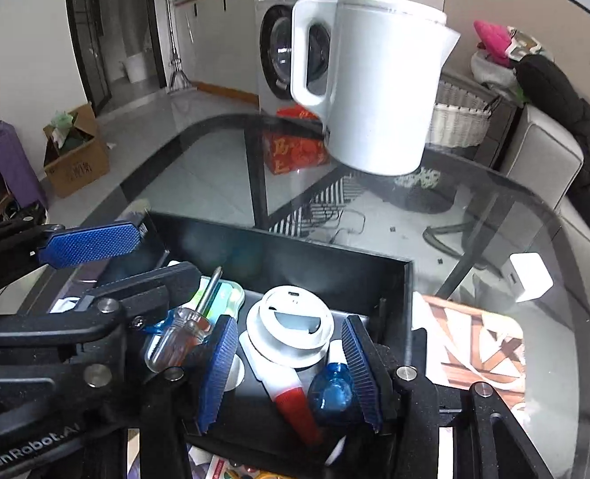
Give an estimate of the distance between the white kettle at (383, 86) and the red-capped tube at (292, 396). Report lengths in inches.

11.9 inches

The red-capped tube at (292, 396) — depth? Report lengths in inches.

5.5 inches

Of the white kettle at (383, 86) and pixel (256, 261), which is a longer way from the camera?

the white kettle at (383, 86)

